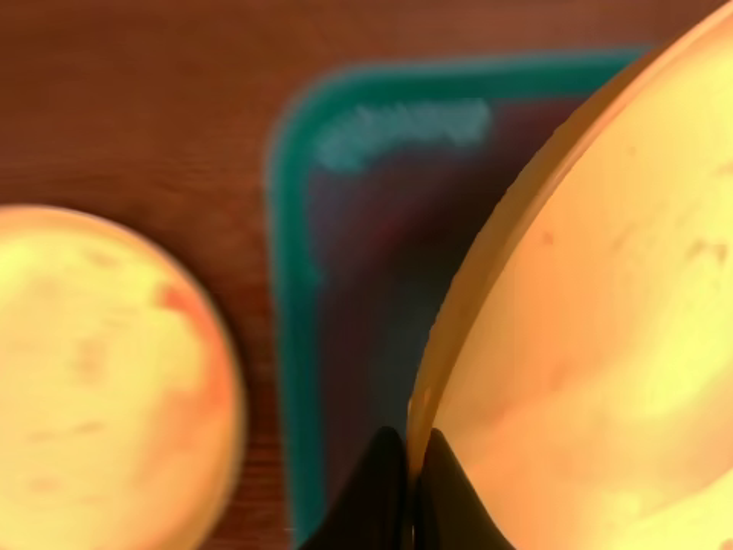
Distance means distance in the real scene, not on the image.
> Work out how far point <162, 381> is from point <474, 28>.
22.0 centimeters
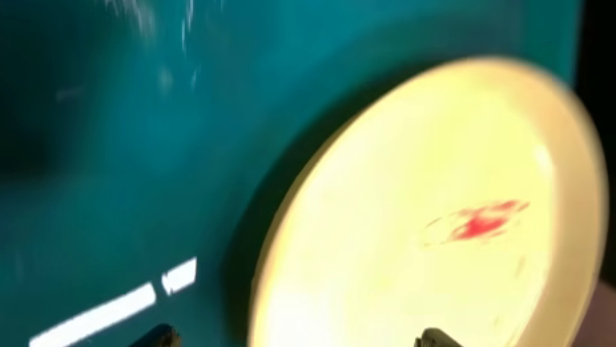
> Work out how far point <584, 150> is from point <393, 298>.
11.1 centimeters
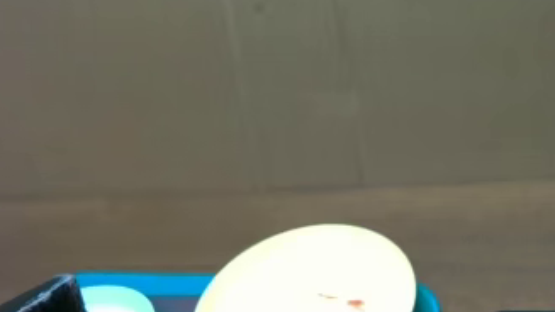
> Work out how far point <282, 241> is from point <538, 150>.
31.3 centimeters
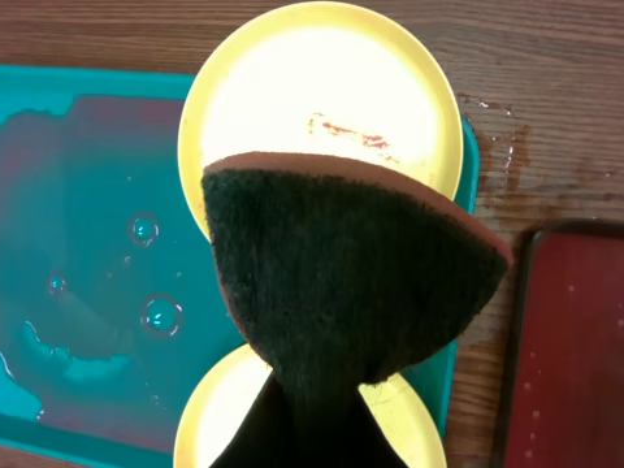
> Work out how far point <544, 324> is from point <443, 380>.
7.6 centimeters
